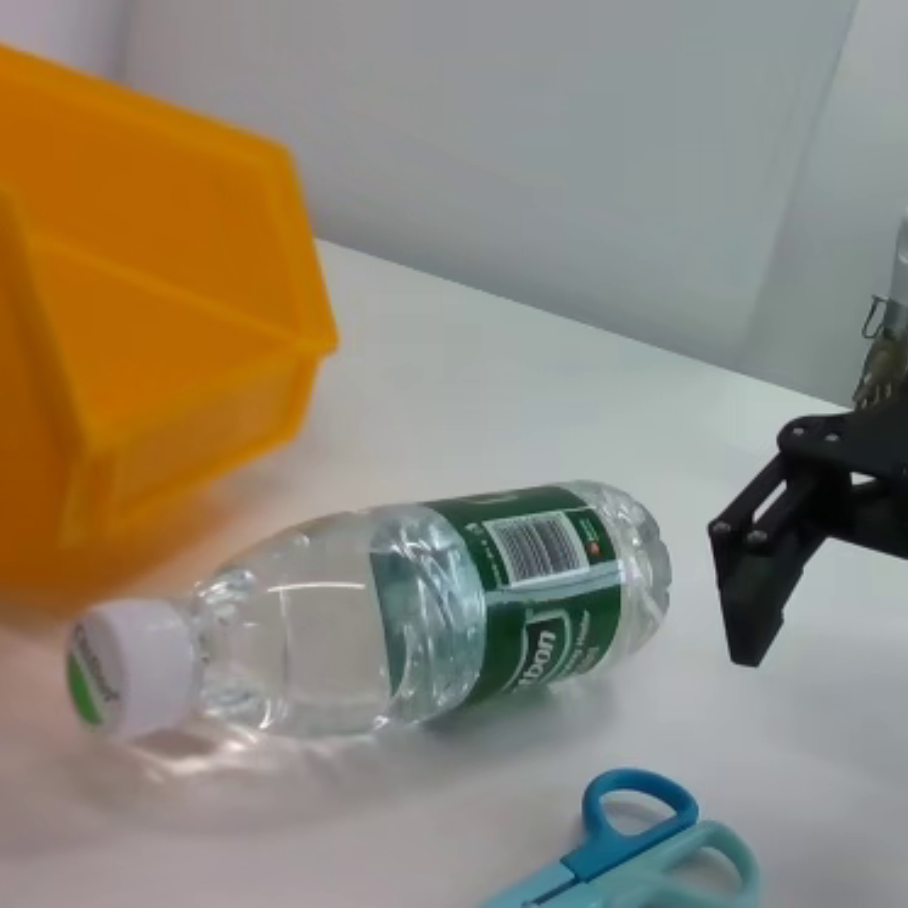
<question>A person stands in front of the camera, facing it. Which of their hands, left or right, is farther from the scissors?</question>
<answer>Right</answer>
<question>If the hand sits mid-frame, which side of it, right or left, has more room to spare because of the scissors?</question>
<answer>Left</answer>
